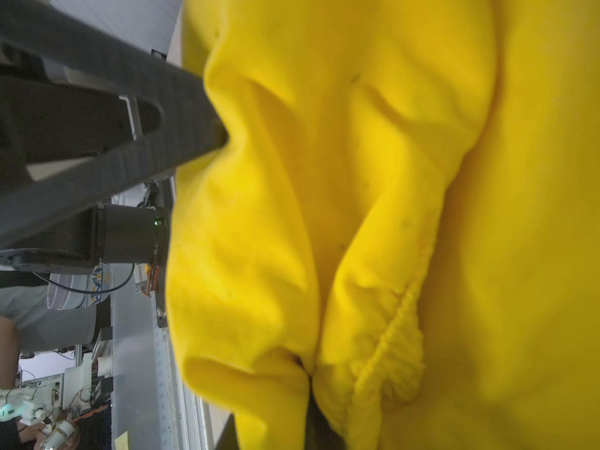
est. distance the surface at 129,64 to the surface at 259,386 (centimeters) ... 8.3
camera-to-surface at 129,64 distance (centimeters) ... 5.9
the surface at 259,386 depth estimate (centimeters) ... 6.7
additional distance the surface at 107,252 beyond the surface at 173,275 (centimeters) ... 19.7
line length the surface at 443,81 to the surface at 107,252 (centimeters) ... 32.9
